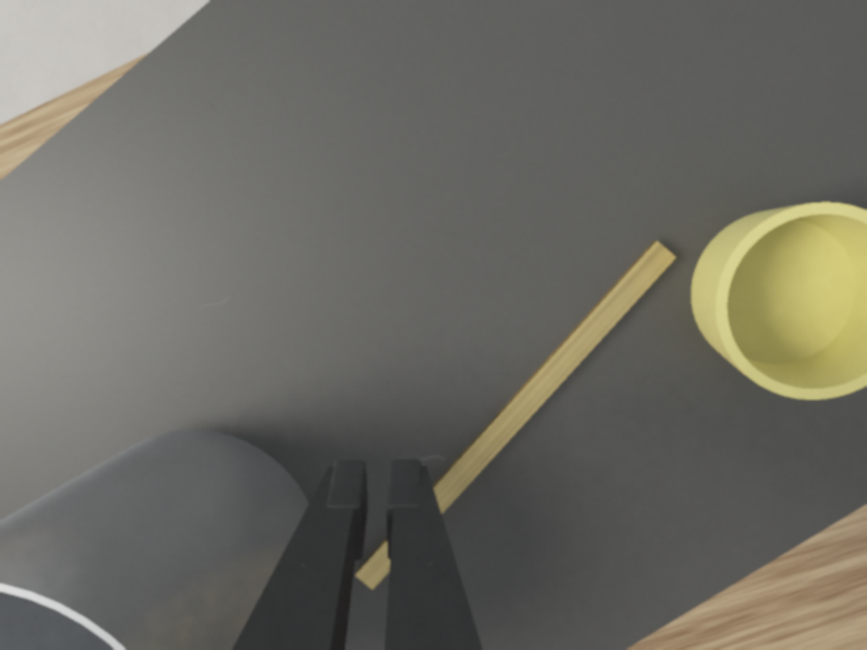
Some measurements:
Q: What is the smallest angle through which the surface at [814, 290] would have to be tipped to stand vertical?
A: Approximately 90°.
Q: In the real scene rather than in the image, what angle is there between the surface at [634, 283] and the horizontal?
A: Approximately 0°.
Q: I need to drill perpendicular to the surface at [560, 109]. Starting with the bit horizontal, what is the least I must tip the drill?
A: Approximately 90°.
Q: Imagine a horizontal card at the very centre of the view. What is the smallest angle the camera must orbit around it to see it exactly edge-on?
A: Approximately 80°.
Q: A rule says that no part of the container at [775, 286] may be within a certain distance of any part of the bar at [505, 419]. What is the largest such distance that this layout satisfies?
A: Approximately 0.8 cm.
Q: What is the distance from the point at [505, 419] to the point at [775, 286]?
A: Approximately 9.6 cm.
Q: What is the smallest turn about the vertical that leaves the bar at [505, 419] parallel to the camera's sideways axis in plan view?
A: Approximately 50°.
